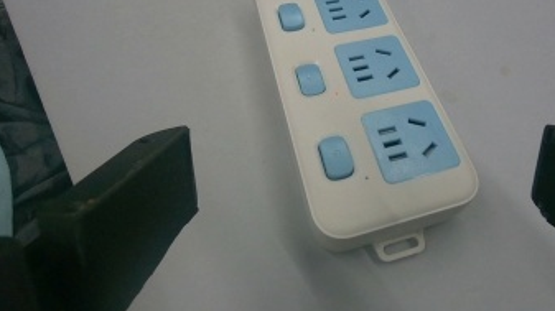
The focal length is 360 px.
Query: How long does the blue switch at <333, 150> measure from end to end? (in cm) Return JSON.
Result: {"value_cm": 1.8}
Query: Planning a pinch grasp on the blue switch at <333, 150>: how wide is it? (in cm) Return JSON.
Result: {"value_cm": 1.2}
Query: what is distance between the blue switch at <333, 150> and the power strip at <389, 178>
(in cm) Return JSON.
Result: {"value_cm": 2.5}
